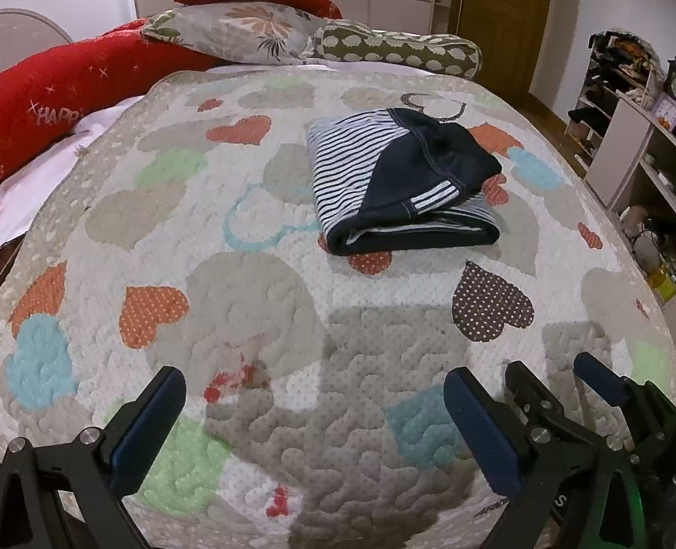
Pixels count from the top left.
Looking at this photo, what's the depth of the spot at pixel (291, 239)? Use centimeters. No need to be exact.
24 centimeters
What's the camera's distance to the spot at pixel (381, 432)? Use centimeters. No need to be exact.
16 centimeters
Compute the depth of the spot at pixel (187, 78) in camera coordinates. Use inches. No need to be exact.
20 inches
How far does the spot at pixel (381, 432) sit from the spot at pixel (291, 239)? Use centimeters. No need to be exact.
16 centimeters
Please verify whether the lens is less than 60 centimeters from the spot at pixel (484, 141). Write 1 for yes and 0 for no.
1
